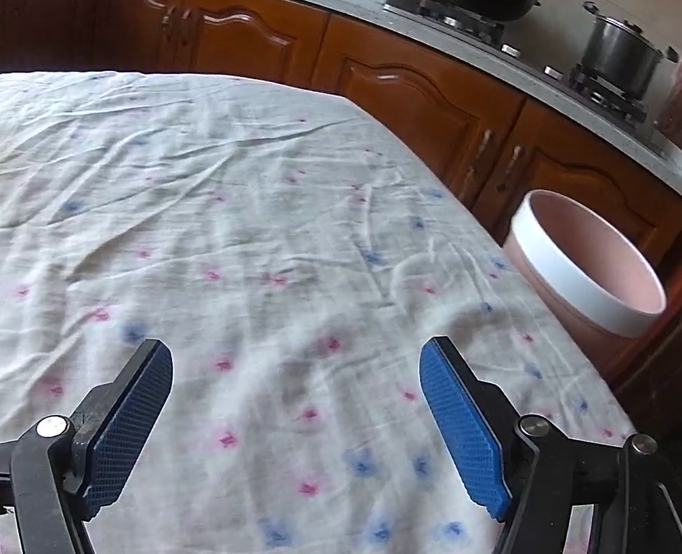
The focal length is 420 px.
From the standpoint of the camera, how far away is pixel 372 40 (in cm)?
77.4

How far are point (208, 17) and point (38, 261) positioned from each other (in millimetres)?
995

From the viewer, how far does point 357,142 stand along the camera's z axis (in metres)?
0.399

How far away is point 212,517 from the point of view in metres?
0.131

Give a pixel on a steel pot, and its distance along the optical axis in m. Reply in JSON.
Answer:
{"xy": [620, 46], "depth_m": 0.717}

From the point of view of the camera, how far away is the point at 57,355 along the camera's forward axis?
0.151 metres

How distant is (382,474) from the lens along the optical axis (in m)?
0.166

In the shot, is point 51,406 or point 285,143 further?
point 285,143

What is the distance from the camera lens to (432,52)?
735 millimetres

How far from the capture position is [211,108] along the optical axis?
37.5cm

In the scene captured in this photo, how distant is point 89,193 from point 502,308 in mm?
291

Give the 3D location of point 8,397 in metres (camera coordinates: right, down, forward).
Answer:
(-0.133, 0.055, 0.126)

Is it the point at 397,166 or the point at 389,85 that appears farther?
the point at 389,85

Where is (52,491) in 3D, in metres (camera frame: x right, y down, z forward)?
(-0.047, 0.038, 0.051)

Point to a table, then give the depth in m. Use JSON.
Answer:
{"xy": [244, 209], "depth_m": 0.272}

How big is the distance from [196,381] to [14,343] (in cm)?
8.8

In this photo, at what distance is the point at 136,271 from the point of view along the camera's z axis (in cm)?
20.2

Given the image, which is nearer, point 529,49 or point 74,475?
point 74,475

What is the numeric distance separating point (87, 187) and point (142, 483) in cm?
19.7
